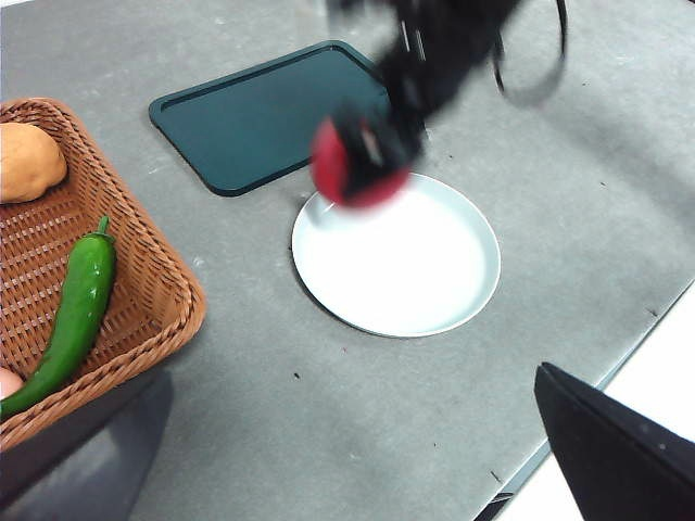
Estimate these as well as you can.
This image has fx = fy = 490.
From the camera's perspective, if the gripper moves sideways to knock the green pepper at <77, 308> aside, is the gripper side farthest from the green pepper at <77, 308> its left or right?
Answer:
right
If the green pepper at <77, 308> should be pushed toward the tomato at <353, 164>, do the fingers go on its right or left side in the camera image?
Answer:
left
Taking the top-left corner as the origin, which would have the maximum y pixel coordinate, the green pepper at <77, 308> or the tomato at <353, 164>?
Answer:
the green pepper
